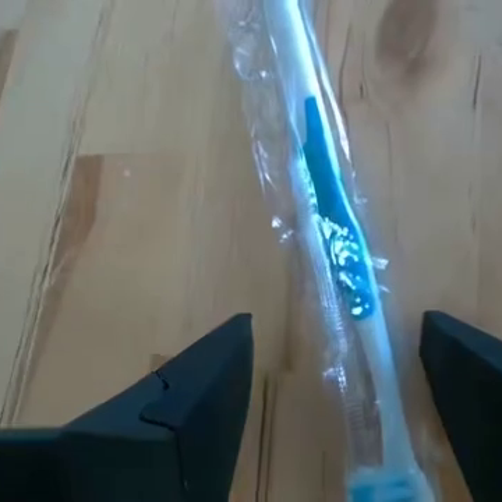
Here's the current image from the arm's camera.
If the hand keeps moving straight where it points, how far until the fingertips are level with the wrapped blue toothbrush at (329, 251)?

1.2 cm.

